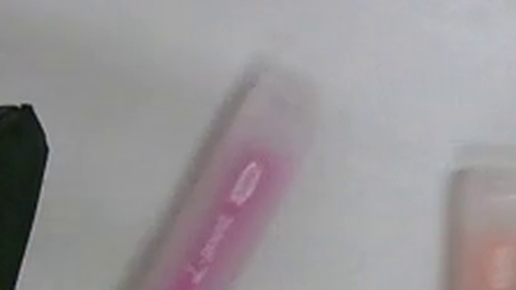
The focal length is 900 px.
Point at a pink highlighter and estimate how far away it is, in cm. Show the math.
Location: (249, 169)
Edges: (159, 245), (232, 285)
Apparent span = √((232 - 159)² + (285 - 245)²) = 83 px
Physical span ≈ 2.4 cm
Depth = focal length × physical span / apparent span = 900 × 2.4 / 83 = 26.0 cm
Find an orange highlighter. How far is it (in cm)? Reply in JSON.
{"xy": [494, 219], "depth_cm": 27.4}
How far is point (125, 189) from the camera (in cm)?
26.6
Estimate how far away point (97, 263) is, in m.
0.266
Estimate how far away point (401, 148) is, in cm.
27.4
